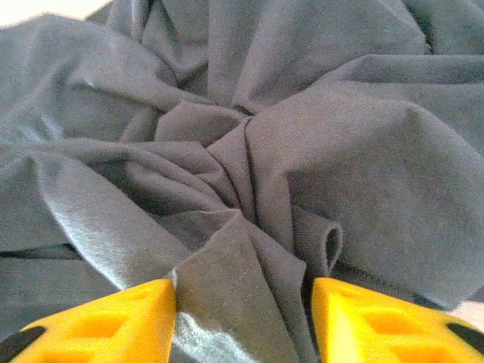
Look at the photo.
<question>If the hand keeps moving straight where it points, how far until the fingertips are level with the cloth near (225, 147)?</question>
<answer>59 mm</answer>
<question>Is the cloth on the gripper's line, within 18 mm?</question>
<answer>no</answer>
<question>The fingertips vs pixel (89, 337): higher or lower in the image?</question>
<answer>higher</answer>
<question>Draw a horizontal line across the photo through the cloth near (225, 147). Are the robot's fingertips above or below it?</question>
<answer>below</answer>
